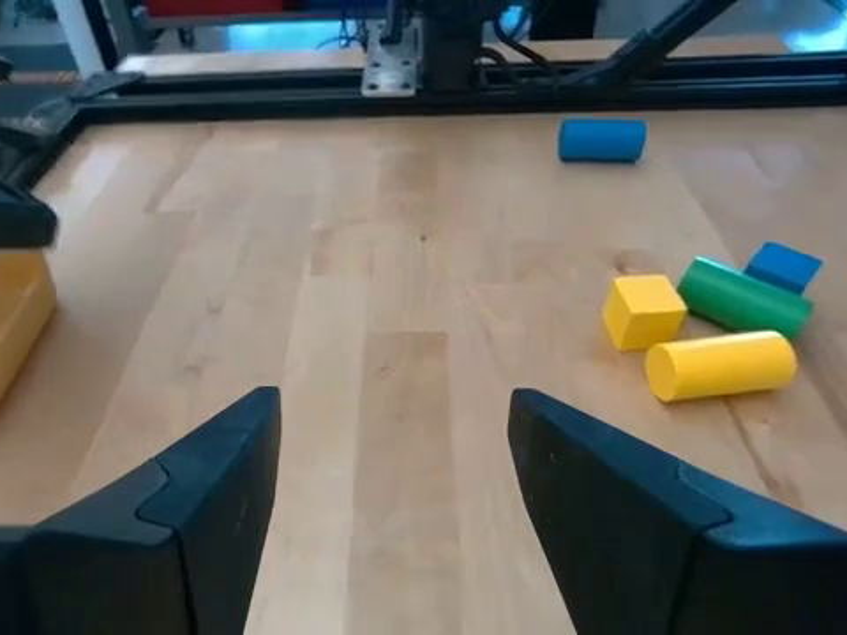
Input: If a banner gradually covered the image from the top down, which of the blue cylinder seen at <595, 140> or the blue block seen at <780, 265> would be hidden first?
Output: the blue cylinder
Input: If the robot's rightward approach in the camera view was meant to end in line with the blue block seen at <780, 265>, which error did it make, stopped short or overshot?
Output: stopped short
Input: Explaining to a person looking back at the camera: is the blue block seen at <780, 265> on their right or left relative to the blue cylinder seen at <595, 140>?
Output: left
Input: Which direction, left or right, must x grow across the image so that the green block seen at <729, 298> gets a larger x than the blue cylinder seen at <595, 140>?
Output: right
